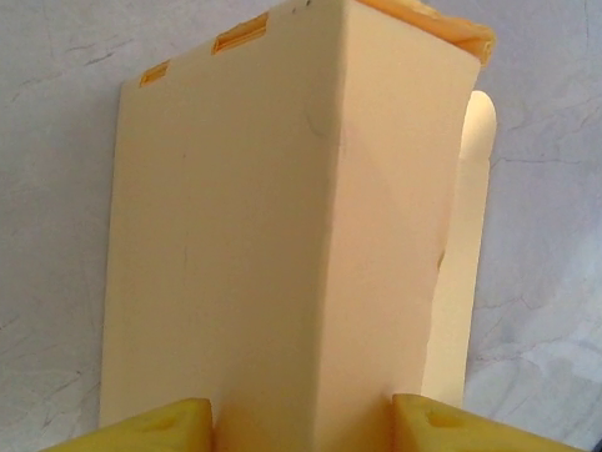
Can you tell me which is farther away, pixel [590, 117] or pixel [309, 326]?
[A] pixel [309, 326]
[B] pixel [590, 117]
B
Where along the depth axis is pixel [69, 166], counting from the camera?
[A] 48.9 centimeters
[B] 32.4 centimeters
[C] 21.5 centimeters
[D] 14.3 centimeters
D
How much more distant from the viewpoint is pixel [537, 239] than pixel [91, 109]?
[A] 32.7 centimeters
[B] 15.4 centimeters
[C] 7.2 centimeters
B
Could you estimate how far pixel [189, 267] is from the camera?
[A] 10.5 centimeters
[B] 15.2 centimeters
A
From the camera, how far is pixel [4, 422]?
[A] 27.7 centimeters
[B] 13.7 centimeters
B
